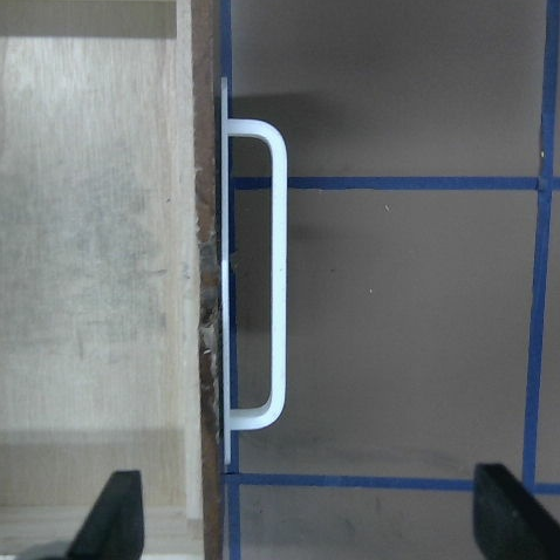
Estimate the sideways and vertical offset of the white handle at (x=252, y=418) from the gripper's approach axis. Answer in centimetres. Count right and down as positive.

(-1.9, 3.2)

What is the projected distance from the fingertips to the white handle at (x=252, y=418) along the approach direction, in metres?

0.139

